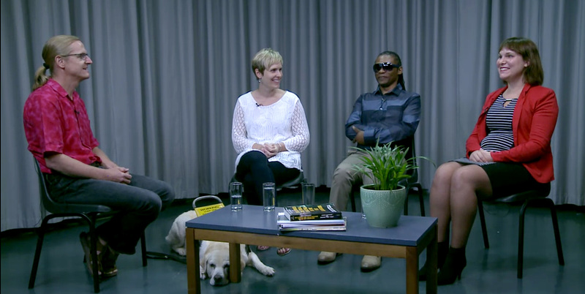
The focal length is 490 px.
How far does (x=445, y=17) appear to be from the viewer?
13.5ft

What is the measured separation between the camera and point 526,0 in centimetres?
371

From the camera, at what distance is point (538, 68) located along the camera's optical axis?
2498 millimetres

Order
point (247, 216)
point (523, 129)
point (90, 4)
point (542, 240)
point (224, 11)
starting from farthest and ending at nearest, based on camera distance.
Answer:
point (224, 11) > point (90, 4) > point (542, 240) > point (523, 129) > point (247, 216)

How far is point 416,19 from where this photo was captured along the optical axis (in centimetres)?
425

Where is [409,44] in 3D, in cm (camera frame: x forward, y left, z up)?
(435, -103, 90)

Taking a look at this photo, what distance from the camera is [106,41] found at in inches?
141

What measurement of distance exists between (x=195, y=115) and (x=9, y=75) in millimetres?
1572

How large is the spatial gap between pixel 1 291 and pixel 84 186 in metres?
1.08

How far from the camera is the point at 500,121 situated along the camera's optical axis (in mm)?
2557

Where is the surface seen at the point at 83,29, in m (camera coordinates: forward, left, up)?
(3.40, 1.44, 0.81)

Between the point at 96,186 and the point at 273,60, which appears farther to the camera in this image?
the point at 273,60

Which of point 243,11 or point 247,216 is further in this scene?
point 243,11

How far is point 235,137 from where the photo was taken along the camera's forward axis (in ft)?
10.1

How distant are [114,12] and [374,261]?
8.64ft

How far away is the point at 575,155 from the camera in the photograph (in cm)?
362

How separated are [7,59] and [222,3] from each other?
189 cm

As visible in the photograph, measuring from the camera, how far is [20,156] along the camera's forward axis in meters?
3.15

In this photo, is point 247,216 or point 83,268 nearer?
point 247,216

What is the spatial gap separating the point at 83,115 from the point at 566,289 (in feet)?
7.90

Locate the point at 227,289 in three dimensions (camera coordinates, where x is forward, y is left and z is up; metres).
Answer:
(2.25, 0.30, -0.65)

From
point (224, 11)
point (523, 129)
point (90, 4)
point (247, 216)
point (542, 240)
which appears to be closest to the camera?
point (247, 216)

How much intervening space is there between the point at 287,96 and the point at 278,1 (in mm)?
1828
